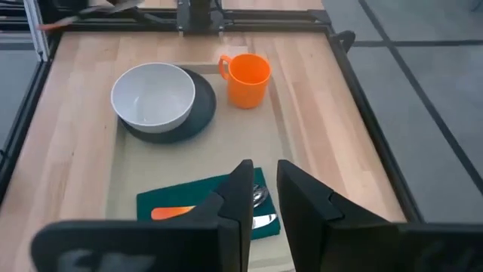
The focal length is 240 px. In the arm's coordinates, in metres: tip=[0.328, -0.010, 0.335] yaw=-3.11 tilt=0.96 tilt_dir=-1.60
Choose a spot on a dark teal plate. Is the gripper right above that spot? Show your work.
Dark teal plate: pixel (201, 113)
Spot straight below the gripper: (229, 263)
Gap right in the picture ≈ -0.069 m
Gap up in the picture ≈ 0.272 m
Picture right, in the arm's axes = (cos(yaw), sin(yaw)) = (cos(-3.11), sin(-3.11)) = (-1.000, -0.032)
Picture up, in the arm's axes = (-sin(yaw), cos(yaw)) = (0.032, -1.000)
Move = gap right × picture right + gap up × picture up = -0.069 × (-1.000, -0.032) + 0.272 × (0.032, -1.000) = (0.078, -0.270) m
Goal = tip + move = (0.328, -0.010) + (0.078, -0.270) = (0.406, -0.280) m
Length of the move = √(0.078² + (-0.270)²) = 0.281 m
Lined up (within 0.02 m)? 0.281 ≥ 0.02, so no
